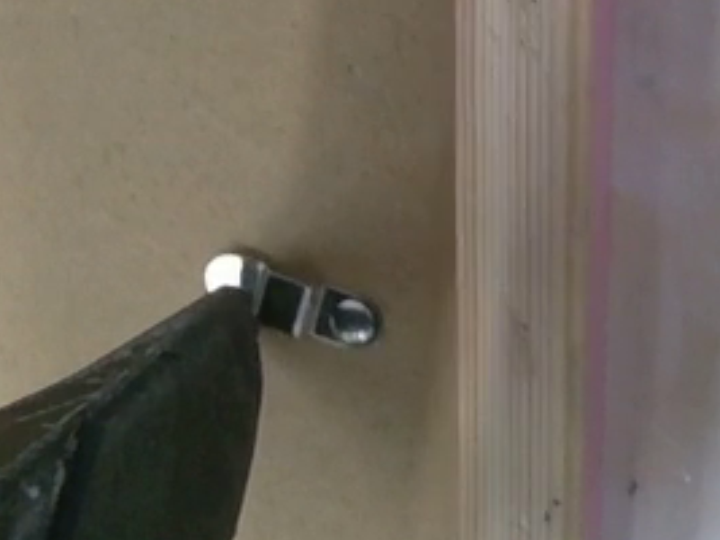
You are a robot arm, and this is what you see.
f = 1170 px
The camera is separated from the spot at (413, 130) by 15.5 cm.
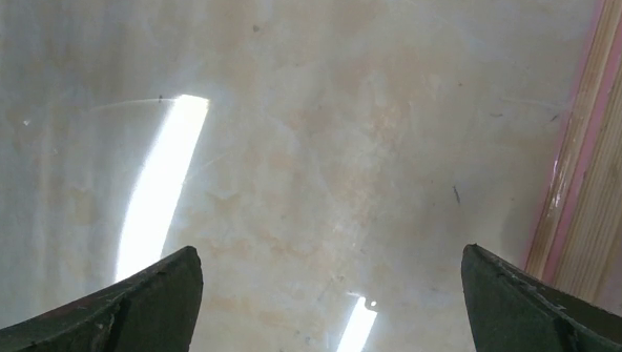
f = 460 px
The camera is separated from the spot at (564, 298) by 9.4 cm.
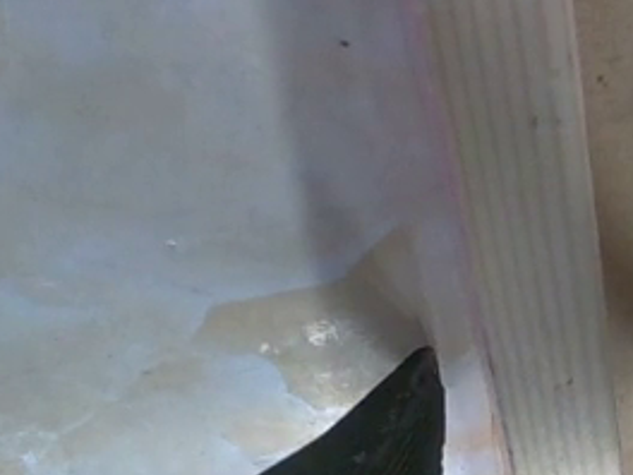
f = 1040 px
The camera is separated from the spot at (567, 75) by 11.9 cm.
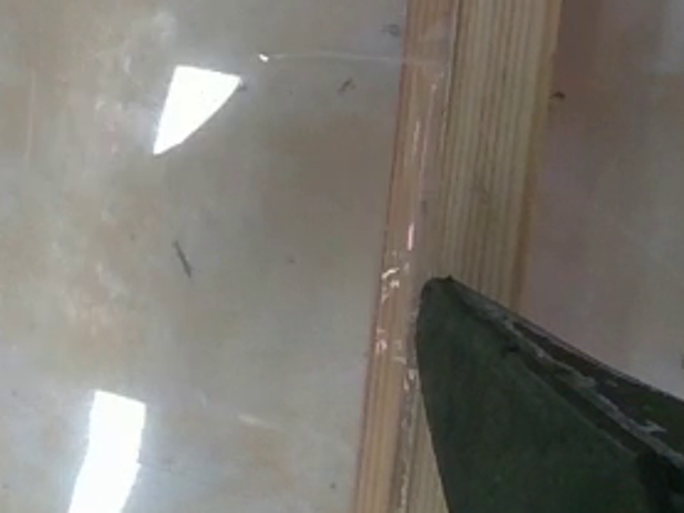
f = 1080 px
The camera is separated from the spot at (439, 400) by 14.7 cm.
